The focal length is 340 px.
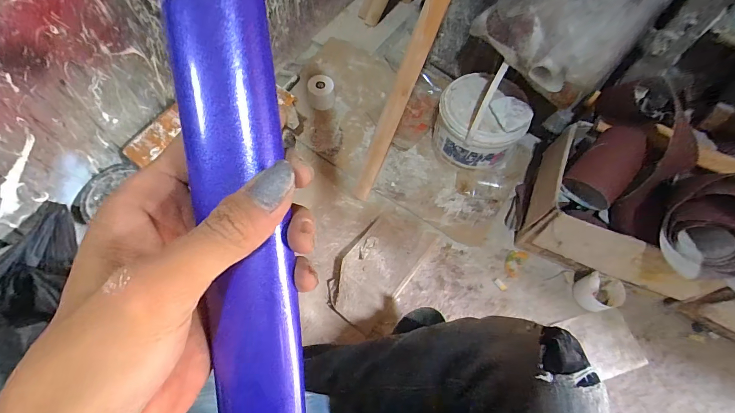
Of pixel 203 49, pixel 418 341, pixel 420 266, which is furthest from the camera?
pixel 420 266

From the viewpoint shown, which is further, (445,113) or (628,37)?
(445,113)

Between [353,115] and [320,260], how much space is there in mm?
381

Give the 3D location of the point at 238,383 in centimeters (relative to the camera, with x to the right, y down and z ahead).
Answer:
(-5.7, 7.8, 14.8)

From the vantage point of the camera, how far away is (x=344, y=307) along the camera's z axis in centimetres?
62.8

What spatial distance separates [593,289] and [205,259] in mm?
710

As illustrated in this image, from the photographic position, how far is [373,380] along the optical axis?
382 mm

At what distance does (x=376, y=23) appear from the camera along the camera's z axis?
936mm

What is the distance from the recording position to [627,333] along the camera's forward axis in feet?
2.073

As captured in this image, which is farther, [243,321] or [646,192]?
[646,192]

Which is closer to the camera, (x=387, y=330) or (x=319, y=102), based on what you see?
(x=387, y=330)

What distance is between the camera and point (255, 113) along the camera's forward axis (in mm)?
133

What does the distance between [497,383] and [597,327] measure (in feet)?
1.481

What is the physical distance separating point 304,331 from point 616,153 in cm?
61.0

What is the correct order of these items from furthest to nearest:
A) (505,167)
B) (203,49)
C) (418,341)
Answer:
(505,167)
(418,341)
(203,49)

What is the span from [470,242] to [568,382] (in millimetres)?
432

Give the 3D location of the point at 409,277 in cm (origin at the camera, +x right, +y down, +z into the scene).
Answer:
(8.2, 14.0, 66.5)

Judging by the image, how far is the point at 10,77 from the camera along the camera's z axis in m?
0.442

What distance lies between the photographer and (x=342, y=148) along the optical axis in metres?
0.796

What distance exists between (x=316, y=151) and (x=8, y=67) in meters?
0.503

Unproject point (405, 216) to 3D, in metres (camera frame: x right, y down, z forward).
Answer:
(0.082, 0.022, 0.713)

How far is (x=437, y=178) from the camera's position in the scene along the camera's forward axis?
0.763 m

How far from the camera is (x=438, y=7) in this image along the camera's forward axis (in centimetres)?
52.0
